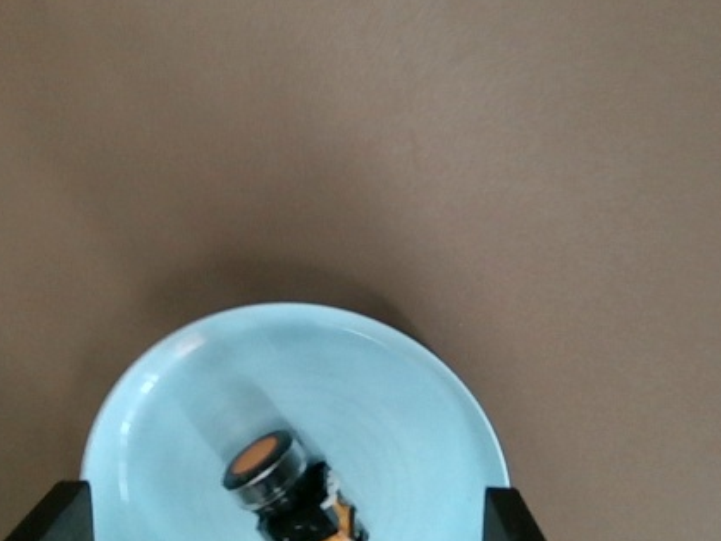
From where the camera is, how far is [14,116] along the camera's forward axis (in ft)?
0.900

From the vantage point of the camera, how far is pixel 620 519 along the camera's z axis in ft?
0.989

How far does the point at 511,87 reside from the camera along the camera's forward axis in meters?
0.269

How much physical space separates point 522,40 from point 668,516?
21.6 cm

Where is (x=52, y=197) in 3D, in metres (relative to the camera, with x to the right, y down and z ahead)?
(-0.132, -0.031, 0.280)

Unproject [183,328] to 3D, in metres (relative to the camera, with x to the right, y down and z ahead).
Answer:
(-0.072, 0.023, 0.270)

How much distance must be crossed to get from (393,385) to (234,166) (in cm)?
11.4

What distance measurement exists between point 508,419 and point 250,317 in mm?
121

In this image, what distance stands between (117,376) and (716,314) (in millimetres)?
260

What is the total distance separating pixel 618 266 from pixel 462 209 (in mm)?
70

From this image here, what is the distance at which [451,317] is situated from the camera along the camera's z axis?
0.940 feet

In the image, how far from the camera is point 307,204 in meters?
0.279

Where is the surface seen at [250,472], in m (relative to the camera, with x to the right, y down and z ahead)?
(-0.044, 0.081, 0.268)

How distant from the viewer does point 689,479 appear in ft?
0.976

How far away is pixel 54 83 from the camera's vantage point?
0.272 m

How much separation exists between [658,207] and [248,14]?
0.606 ft

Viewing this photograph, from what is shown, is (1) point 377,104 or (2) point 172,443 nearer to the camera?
(1) point 377,104

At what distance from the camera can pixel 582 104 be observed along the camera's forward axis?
10.61 inches

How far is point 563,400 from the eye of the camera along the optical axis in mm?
292
